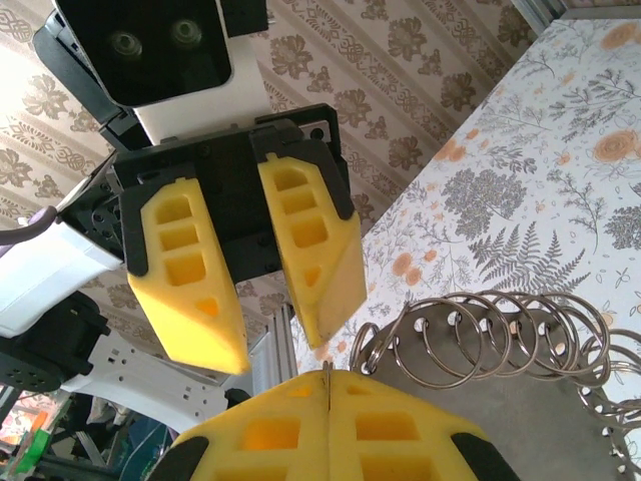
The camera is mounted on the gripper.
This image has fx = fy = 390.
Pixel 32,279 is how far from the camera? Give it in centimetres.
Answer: Roughly 30.3 centimetres.
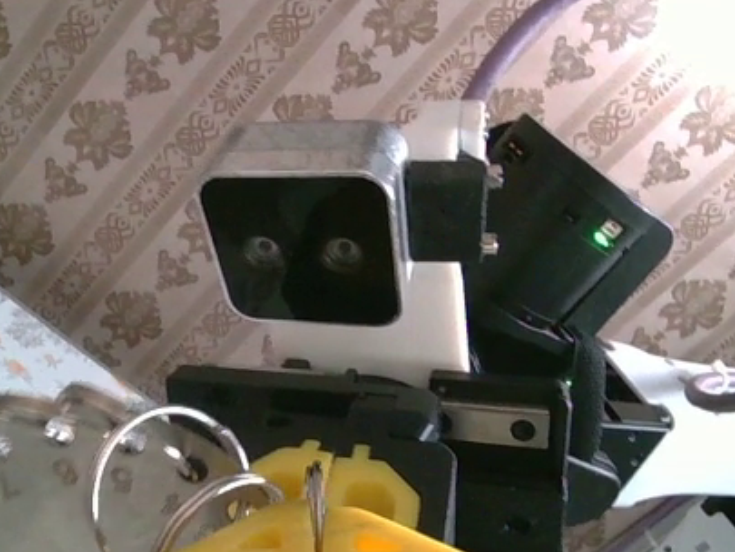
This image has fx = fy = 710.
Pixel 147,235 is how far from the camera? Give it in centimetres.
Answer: Roughly 69.9 centimetres.
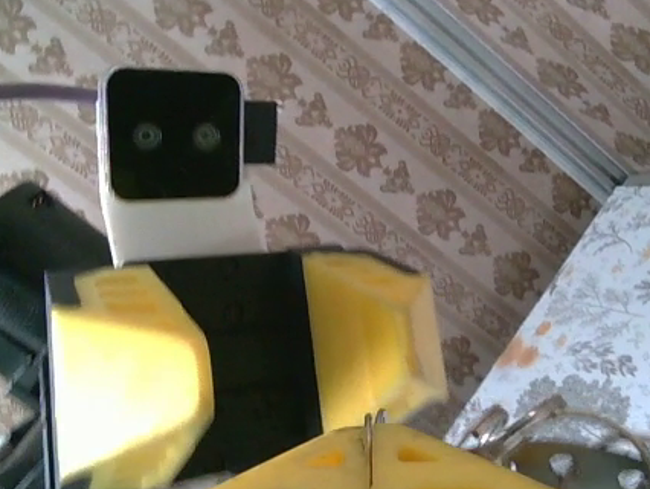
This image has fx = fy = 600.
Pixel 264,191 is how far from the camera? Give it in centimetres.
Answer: Roughly 73.5 centimetres.
